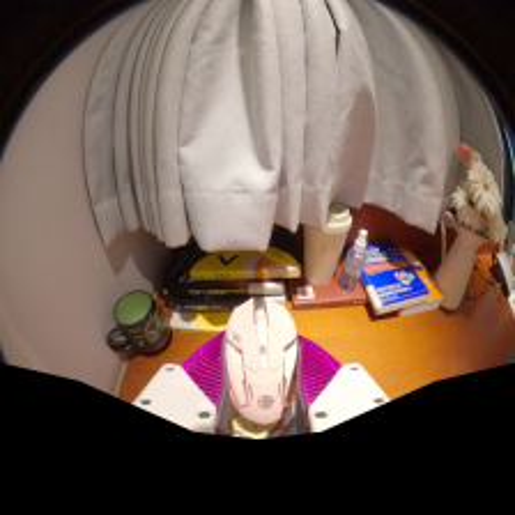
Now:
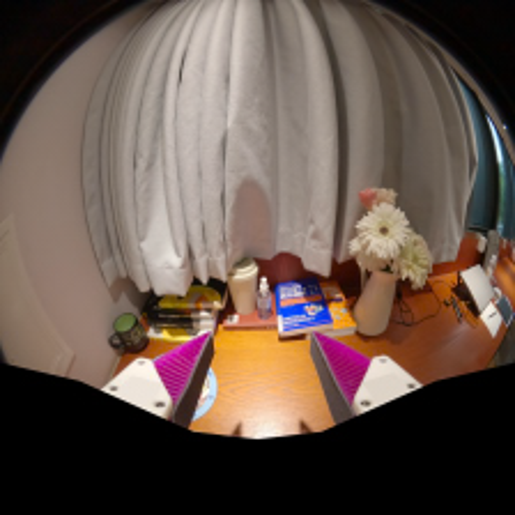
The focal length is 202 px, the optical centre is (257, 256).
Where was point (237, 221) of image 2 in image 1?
[348, 138]
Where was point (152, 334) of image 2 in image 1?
[179, 323]
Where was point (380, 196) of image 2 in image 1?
[474, 154]
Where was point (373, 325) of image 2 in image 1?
[454, 297]
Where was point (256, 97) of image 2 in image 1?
[359, 24]
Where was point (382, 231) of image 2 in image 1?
[486, 187]
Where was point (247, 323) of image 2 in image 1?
[326, 297]
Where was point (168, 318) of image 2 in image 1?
[207, 295]
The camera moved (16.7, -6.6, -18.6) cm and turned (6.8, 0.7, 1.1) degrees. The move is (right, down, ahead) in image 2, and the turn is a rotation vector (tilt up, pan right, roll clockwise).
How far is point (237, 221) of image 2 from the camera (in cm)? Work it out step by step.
Same point in image 1: (348, 138)
Lens distortion: too large to triangulate
Estimated depth ≈ 43.4 cm
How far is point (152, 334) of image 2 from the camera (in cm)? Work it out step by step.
Same point in image 1: (179, 323)
Lens distortion: too large to triangulate
Estimated depth ≈ 51.6 cm
